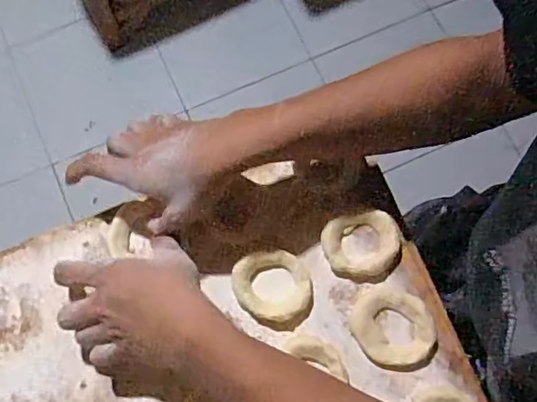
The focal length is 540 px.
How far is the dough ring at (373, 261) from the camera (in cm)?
47.7
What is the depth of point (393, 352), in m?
0.45
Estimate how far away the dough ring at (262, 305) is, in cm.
46.6
